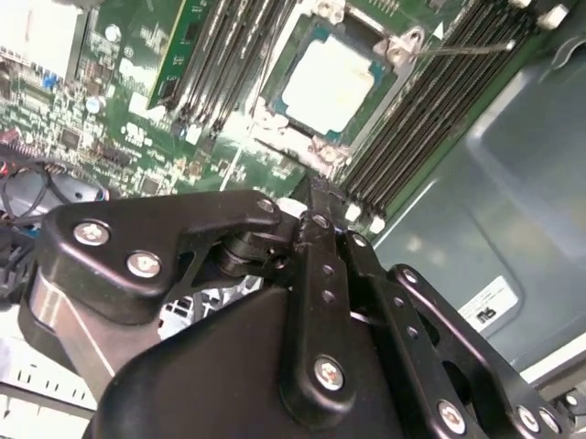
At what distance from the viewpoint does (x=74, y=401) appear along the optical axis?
266 mm

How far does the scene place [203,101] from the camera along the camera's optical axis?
22.1cm

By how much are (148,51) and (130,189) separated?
3.86 inches

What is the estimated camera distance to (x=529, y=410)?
83mm

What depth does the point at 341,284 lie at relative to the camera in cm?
9.0

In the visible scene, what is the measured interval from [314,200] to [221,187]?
13.1 centimetres

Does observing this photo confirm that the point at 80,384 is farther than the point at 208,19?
Yes

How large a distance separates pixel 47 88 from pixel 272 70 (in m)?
0.140

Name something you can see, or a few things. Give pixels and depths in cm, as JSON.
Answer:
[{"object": "cpu", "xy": [330, 82], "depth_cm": 20.7}]

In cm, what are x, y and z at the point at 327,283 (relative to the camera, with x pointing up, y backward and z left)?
(-1.6, -8.7, -0.9)

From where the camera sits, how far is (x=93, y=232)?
69 mm

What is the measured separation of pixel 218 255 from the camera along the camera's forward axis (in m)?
0.108

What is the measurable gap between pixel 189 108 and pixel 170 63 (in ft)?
0.115

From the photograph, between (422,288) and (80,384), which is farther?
(80,384)

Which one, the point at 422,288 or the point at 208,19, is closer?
the point at 422,288

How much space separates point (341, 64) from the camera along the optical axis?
0.202 m

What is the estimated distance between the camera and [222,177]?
0.830ft

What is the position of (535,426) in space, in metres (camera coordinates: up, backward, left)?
(-0.046, -0.079, -0.054)
